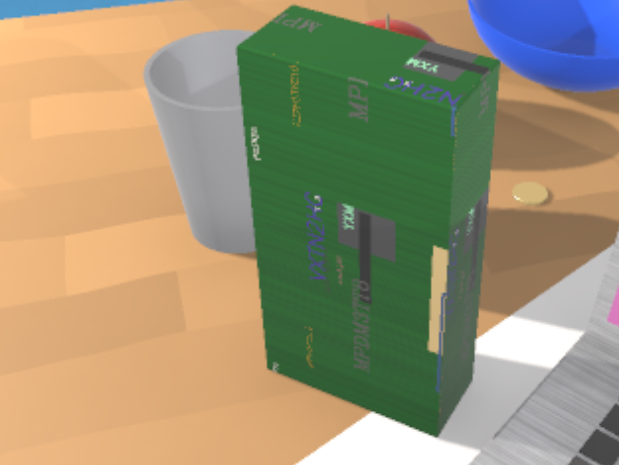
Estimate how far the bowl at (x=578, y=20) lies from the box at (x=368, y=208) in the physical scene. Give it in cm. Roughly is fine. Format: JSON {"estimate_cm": 43}
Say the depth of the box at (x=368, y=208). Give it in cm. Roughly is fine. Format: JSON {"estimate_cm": 40}
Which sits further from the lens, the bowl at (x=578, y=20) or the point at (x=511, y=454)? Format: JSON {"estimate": "bowl at (x=578, y=20)"}
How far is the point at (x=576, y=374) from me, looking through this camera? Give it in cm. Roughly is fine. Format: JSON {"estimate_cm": 48}
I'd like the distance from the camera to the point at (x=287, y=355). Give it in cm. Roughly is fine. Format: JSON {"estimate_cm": 49}
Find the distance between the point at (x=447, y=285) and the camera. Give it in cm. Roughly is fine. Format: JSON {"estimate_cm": 41}
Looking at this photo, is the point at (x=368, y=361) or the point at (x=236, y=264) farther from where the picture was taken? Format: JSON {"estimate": "point at (x=236, y=264)"}
